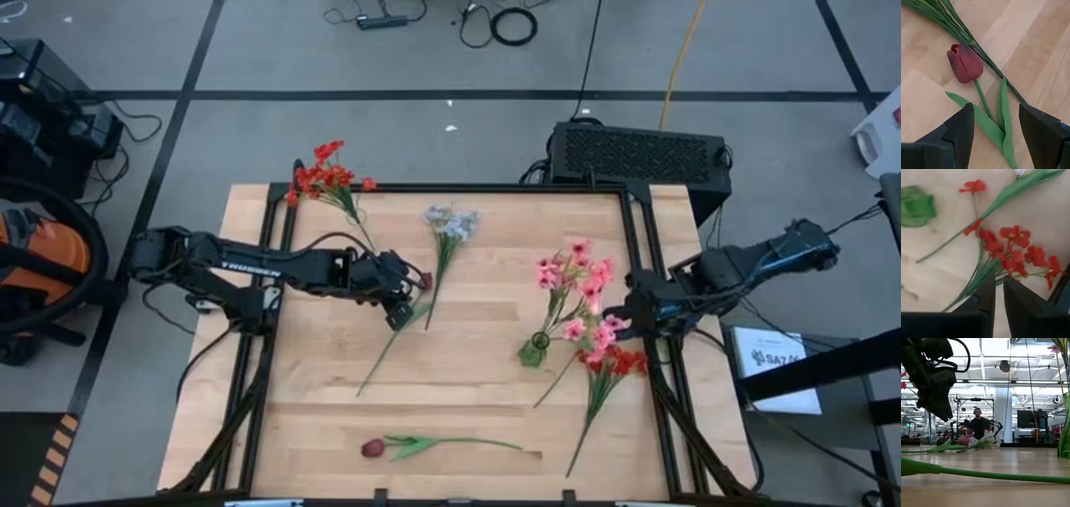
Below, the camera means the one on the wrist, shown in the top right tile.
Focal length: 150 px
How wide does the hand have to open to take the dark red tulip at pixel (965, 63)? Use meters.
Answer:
0.032 meters.
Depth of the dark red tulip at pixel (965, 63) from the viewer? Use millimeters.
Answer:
165 millimeters.
